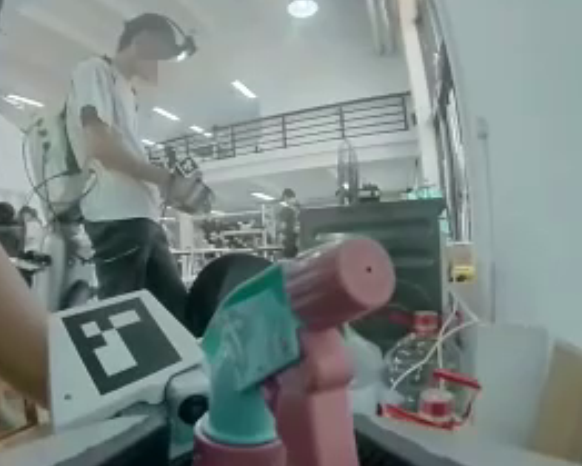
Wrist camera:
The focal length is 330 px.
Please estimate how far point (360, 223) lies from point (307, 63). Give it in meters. approx 5.57 m
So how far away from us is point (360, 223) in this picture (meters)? Around 1.13 m.
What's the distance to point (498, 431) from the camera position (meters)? 0.73 m from the camera.
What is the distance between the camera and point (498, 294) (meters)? Roughly 1.32 m from the viewpoint.
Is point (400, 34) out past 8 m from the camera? No
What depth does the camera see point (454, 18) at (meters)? It's about 1.57 m away.
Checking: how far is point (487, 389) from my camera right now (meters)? Point (487, 389) sits about 0.75 m away.
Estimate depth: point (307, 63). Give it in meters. Point (307, 63) sits about 5.78 m away.
